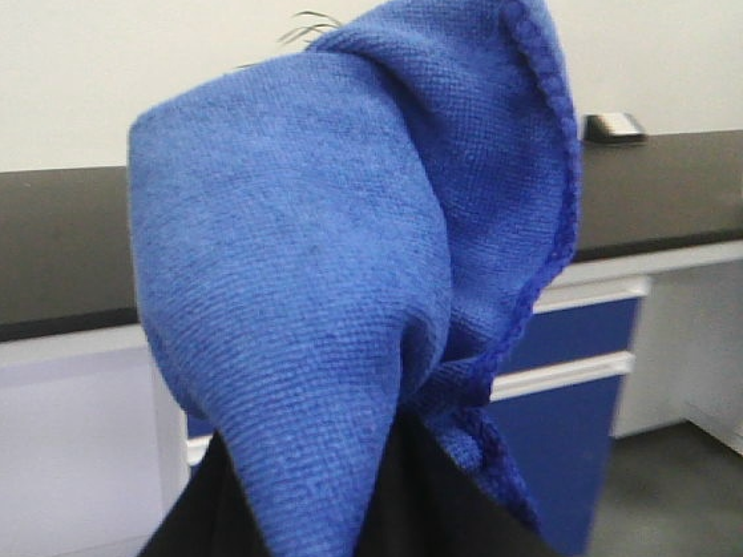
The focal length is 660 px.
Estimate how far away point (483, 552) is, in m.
0.07
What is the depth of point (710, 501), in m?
1.65
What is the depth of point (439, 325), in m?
0.11
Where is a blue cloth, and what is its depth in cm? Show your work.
Location: (354, 205)
Endpoints: (175, 396), (576, 218)
Size in the image = √((576 − 175)² + (396 − 218)²) = 439 px
Real size ≈ 7.9 cm
Depth = focal length × real size / size in the image = 660 × 7.9 / 439 = 11.9 cm
